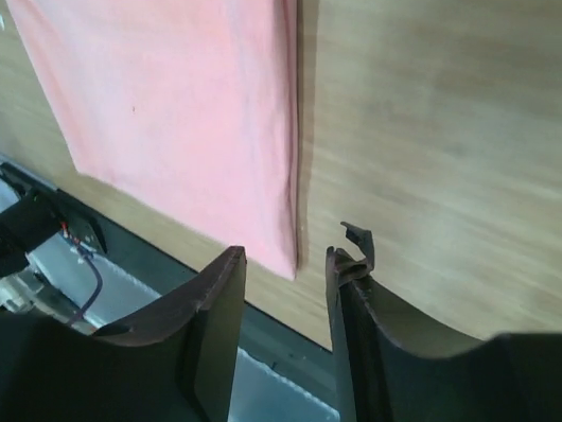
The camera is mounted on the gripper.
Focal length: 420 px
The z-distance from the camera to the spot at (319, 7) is 6.7 inches.
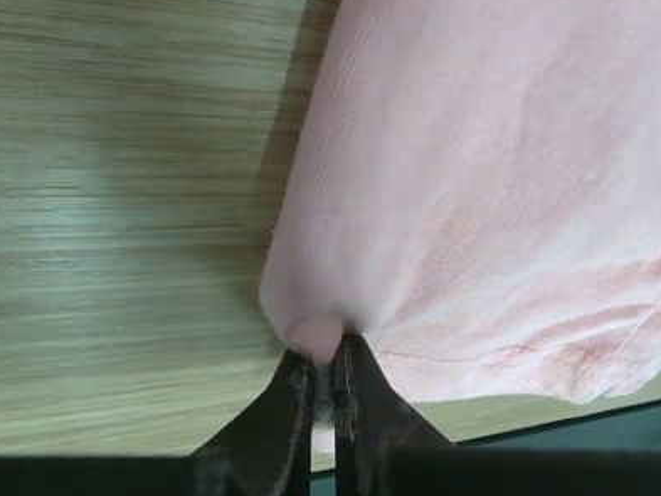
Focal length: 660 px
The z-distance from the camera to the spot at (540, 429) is 10.8 inches.
